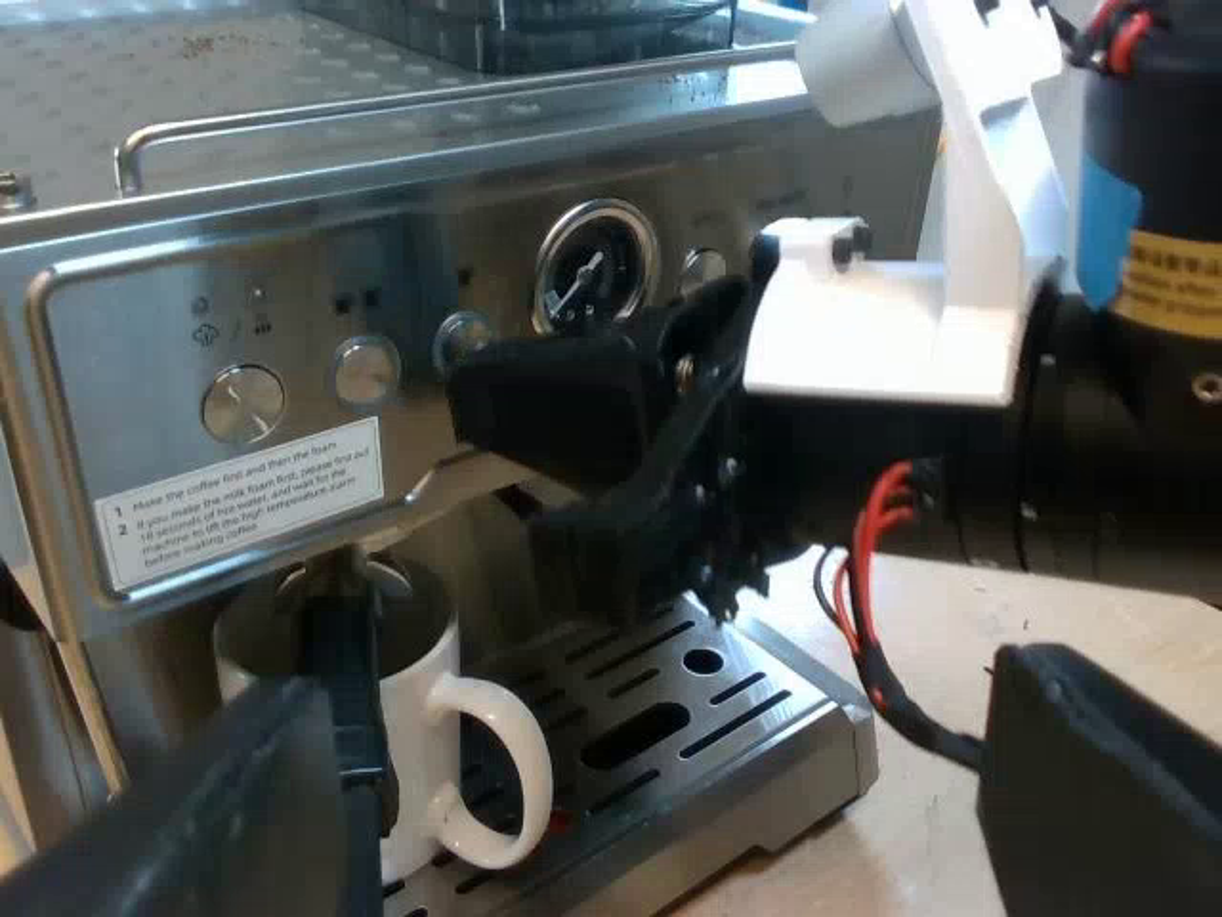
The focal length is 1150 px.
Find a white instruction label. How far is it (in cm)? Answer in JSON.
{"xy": [239, 507], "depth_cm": 27.5}
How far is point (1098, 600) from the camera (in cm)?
69.0
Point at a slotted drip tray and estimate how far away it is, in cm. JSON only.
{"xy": [764, 717], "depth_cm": 49.8}
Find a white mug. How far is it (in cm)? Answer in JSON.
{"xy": [417, 669], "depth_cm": 37.4}
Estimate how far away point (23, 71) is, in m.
0.317
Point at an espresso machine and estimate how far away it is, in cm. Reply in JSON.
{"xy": [172, 325], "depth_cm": 24.5}
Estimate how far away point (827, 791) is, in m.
0.505
